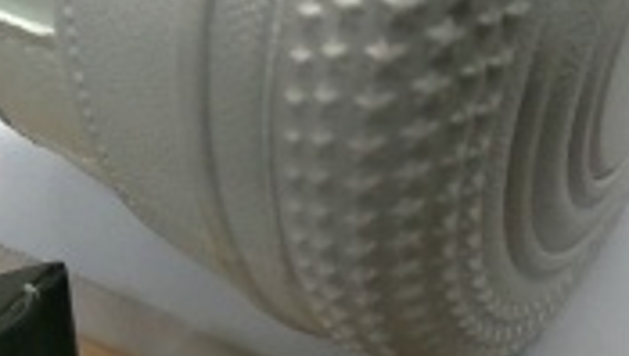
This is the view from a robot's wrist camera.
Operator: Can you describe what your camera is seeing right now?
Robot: It's a slightly blurry close-up of a pale grey or off-white item that looks like the toe of a shoe, with rows of small raised star-like bumps and curved ridges, against a pale background with a dark object in the lower left corner.
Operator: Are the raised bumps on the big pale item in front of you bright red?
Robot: No, the raised bumps are pale grey or off-white like the rest of the item.
Operator: Need depth of the point at column 411, row 318 from the camera. I need it in cm.
Robot: around 6.7 cm
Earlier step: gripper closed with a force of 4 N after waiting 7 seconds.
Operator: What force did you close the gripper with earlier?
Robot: I closed the gripper with a force of 4 N.
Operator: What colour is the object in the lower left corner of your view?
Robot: The object in the lower left corner is black.
Operator: Distance of the point at column 372, row 109 from the lens? I need it in cm.
Robot: around 5.2 cm
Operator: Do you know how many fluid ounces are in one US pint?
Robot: 16 US fluid ounces.
